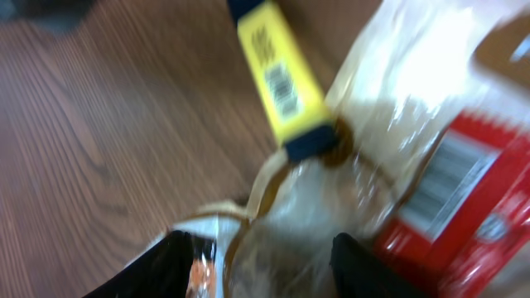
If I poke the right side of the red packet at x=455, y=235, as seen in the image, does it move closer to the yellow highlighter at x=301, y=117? yes
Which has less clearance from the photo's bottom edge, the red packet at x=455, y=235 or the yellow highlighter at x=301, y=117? the red packet
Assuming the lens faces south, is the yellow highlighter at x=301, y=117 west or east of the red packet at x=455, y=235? east
